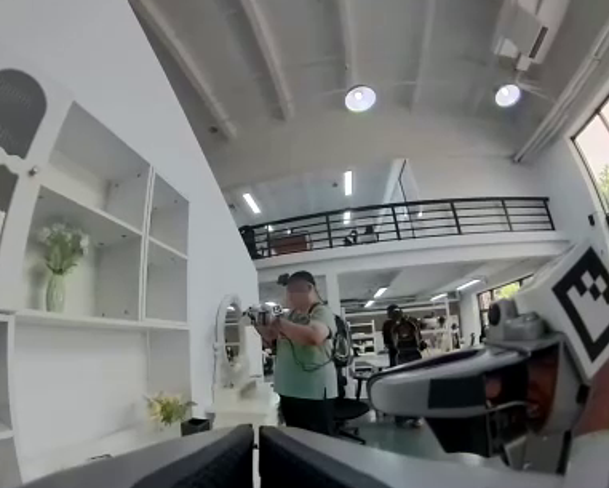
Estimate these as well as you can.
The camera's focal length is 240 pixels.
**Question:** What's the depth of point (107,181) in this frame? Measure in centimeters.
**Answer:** 85.1 cm

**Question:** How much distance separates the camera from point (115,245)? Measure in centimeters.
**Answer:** 75.6 cm

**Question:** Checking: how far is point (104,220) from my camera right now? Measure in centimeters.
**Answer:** 61.0 cm

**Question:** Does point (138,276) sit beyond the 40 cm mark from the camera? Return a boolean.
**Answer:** true

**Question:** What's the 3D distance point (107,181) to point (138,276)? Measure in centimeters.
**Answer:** 50.1 cm

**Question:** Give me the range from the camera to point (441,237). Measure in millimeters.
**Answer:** 4380 mm

